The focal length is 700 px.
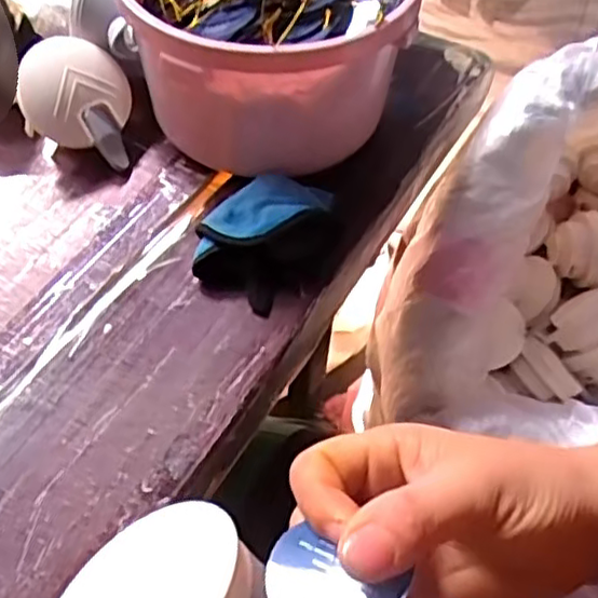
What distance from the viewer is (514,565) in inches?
10.43

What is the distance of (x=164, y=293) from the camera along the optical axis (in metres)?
0.489

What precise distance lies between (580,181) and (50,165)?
598 millimetres

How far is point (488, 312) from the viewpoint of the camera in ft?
2.097

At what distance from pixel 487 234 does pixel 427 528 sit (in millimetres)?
410

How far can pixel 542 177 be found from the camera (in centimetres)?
58.9

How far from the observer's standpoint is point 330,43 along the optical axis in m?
0.440

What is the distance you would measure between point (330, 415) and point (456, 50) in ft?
2.328

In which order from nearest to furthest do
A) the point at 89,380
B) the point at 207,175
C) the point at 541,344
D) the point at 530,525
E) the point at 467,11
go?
the point at 530,525 < the point at 89,380 < the point at 207,175 < the point at 541,344 < the point at 467,11

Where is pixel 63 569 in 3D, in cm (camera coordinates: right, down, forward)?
(-12.8, 14.6, 38.0)

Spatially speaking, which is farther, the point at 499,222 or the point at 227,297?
the point at 499,222

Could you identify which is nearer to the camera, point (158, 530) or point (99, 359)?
point (158, 530)

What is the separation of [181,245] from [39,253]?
0.338 feet

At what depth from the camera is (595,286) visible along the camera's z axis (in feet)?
2.510

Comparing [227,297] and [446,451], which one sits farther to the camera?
[227,297]

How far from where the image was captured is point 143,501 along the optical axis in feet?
1.325

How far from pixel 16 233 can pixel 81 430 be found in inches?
6.85

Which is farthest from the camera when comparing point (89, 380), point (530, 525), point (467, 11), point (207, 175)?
point (467, 11)

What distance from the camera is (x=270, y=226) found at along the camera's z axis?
48.3 centimetres

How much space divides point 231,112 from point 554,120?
0.277 meters

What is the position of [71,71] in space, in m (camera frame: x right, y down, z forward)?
(-0.177, -0.177, 0.530)

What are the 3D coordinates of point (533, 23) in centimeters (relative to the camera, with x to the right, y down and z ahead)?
(29.5, -34.6, 87.1)

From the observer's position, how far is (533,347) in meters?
0.772
